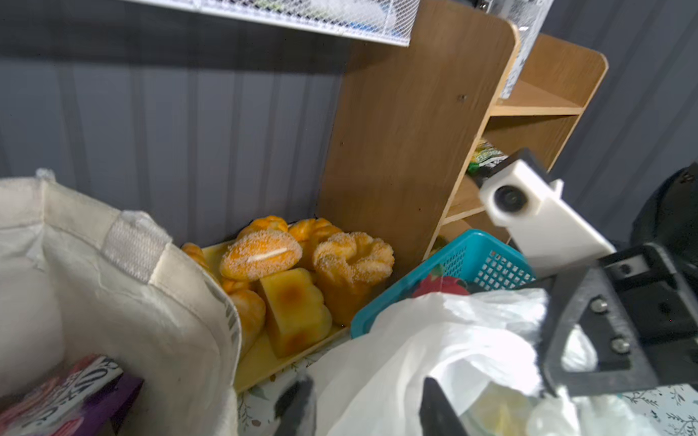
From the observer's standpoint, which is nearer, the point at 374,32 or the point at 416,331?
the point at 416,331

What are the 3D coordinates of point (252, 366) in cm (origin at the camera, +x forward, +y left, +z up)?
(41.9, 11.4, -16.4)

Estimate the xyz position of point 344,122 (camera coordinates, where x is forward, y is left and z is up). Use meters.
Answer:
(0.565, 0.006, 0.150)

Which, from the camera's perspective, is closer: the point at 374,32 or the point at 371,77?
the point at 374,32

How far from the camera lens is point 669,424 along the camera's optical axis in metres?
0.49

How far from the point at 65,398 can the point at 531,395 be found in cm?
29.4

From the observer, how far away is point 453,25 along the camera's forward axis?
0.38m

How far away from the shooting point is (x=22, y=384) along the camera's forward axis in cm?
31.9

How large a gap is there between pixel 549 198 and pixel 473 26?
0.24m

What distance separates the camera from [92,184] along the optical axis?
383mm

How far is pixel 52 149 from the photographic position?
34.2cm

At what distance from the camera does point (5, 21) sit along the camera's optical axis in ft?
0.90

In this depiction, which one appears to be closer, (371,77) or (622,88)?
(371,77)

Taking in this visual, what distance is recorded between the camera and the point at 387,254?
0.50m

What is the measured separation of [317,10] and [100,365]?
33.3 cm

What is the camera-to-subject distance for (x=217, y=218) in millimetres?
526

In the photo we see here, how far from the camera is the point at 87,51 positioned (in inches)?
12.53

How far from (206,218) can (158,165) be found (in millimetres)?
111

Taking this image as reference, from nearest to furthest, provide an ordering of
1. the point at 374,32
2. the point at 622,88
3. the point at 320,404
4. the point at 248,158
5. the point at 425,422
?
the point at 425,422, the point at 320,404, the point at 374,32, the point at 248,158, the point at 622,88

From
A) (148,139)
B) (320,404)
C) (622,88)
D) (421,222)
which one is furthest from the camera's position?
(622,88)

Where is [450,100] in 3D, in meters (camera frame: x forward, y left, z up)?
(0.401, -0.124, 0.134)

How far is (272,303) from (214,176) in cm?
18.6

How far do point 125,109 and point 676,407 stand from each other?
85.8 cm
